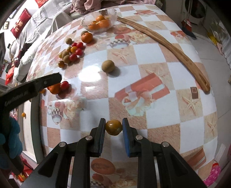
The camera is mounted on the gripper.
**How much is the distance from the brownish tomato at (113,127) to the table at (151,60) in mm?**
That's roughly 152 mm.

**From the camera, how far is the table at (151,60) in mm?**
About 164 mm.

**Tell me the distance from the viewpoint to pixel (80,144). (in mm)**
Depth: 64 mm.

